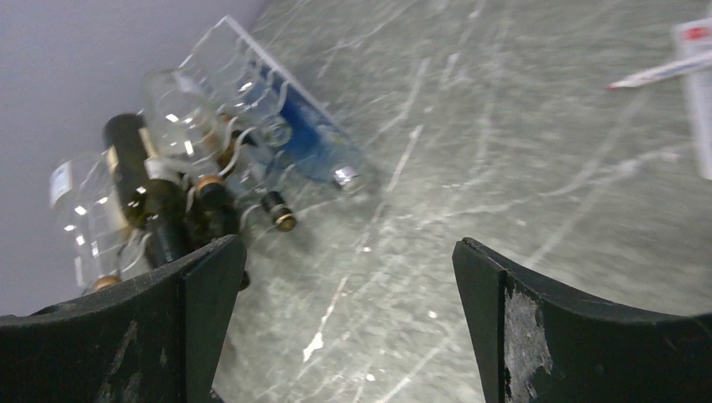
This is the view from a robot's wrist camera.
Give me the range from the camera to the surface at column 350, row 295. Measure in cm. 43.4
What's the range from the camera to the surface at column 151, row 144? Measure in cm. 44.1
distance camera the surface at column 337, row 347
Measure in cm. 41.6
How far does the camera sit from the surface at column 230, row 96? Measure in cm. 51.4
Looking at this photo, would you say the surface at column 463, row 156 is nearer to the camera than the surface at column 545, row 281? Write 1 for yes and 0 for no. 0
